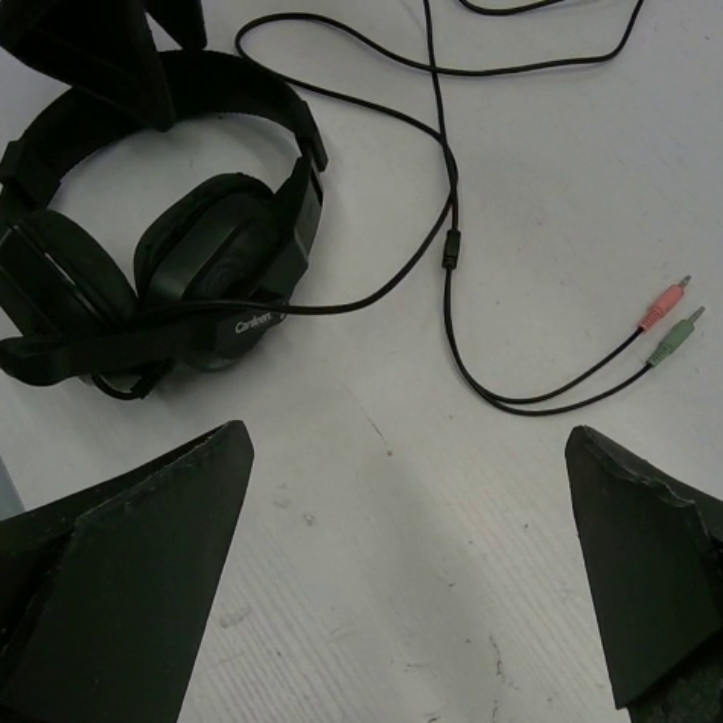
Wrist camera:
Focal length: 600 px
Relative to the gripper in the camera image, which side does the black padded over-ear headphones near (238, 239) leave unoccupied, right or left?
Right

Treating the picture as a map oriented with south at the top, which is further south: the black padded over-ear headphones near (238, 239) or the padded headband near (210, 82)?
The padded headband

